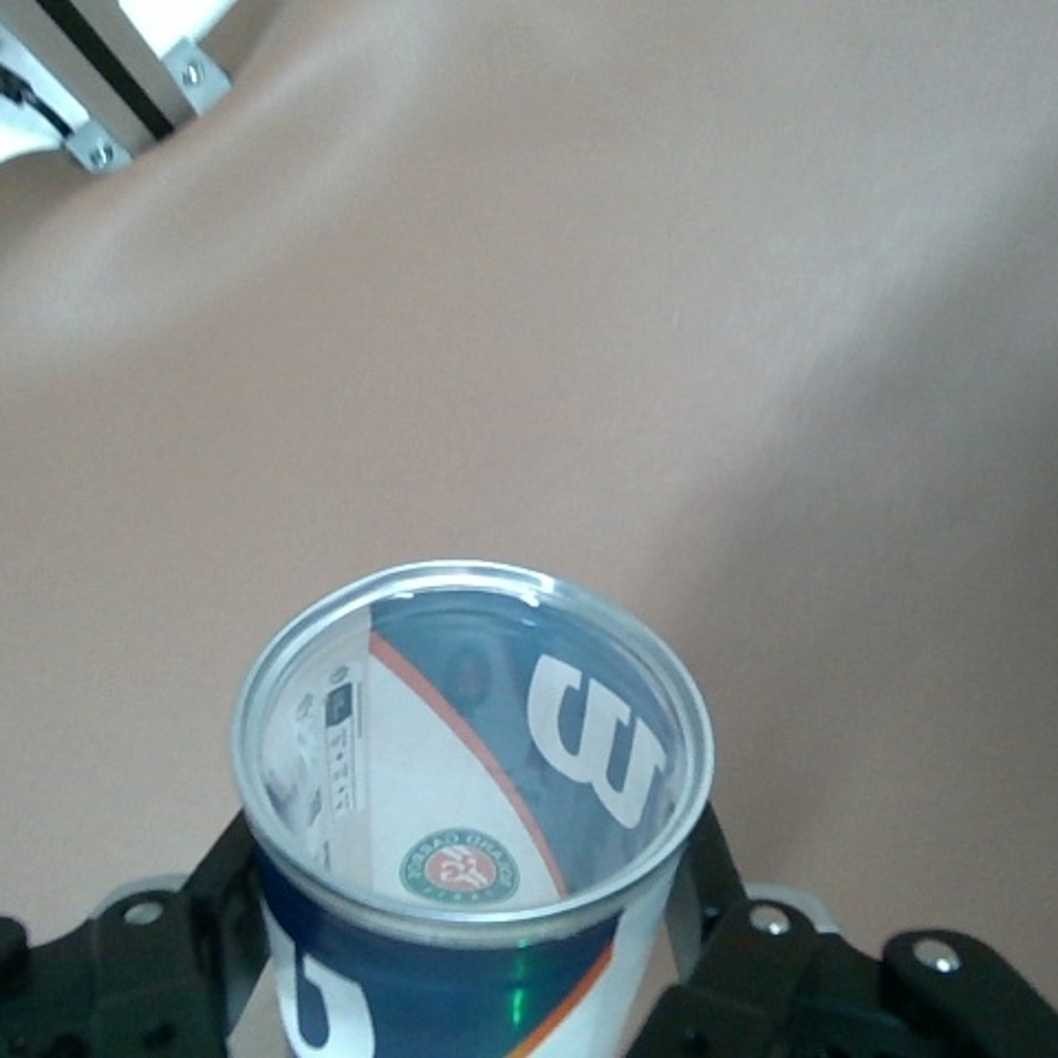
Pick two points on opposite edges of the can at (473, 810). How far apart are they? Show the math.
Actual span ≈ 6.8 cm
Edge pixels: (245, 810), (702, 810)
Apparent span = 702 − 245 = 457 px
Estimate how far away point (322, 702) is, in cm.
15.9
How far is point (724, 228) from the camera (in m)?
0.385
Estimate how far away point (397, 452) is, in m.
0.383
